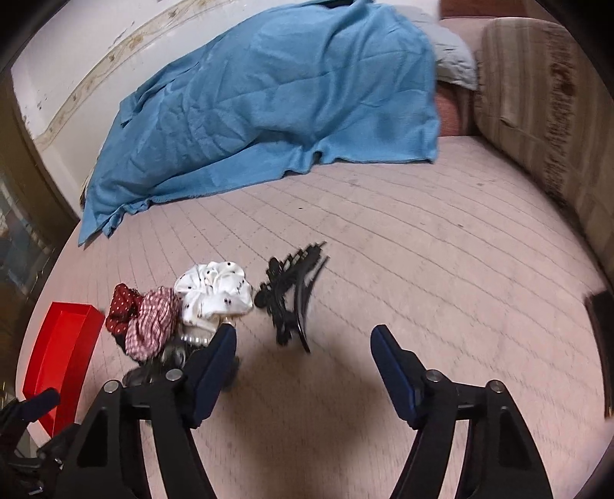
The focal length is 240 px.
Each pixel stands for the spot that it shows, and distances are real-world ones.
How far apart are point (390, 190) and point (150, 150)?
0.50 meters

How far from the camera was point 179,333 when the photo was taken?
0.19m

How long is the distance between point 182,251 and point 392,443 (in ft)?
1.16

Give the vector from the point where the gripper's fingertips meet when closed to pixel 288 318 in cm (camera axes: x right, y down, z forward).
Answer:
(-1.3, 0.6, 5.8)

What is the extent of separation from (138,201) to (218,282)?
0.50 metres

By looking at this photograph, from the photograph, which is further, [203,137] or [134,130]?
[134,130]

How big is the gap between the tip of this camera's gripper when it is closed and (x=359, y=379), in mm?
77

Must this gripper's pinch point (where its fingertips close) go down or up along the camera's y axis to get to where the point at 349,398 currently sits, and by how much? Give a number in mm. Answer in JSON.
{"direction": "down", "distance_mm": 66}

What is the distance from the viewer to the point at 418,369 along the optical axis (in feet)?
0.25

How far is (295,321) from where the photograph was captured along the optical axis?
18.2 centimetres

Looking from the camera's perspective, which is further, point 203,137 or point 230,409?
point 203,137

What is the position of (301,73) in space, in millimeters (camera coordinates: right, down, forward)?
(-3, -336, 312)

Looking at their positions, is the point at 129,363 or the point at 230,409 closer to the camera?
the point at 230,409

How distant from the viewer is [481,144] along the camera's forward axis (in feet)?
1.17

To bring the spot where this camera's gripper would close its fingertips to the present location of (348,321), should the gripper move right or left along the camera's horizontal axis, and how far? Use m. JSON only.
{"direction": "right", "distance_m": 0.039}

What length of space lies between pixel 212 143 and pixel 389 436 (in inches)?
20.61

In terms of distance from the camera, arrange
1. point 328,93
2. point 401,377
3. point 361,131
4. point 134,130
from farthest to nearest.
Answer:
point 134,130, point 361,131, point 328,93, point 401,377

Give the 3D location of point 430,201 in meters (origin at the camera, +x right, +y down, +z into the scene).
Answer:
(0.167, -0.083, 0.270)

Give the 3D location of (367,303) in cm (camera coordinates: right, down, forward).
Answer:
(5.8, 3.5, 20.7)

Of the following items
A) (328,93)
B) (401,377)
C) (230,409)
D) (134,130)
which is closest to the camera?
(401,377)

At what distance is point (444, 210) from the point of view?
0.836ft

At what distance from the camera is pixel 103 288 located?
12.63 inches

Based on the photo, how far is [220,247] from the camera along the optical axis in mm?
307

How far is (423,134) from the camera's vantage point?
33.9cm

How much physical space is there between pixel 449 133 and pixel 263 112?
1.354ft

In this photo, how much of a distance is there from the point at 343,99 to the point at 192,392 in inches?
18.68

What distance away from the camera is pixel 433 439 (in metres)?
0.04
